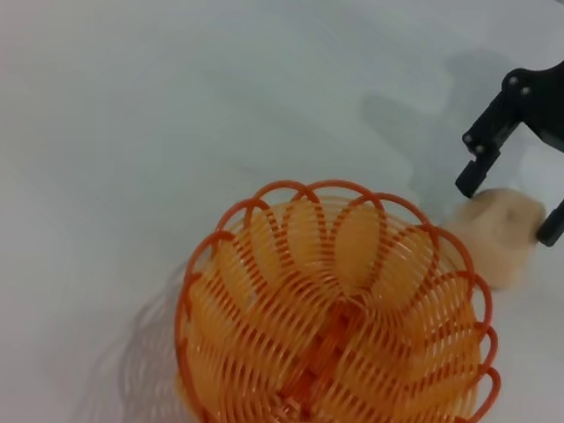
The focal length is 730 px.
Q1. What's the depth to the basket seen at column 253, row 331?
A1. roughly 33.5 centimetres

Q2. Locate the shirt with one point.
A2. can't see any shirt

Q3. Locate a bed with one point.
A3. can't see any bed

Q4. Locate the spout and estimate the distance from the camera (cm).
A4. not in the image

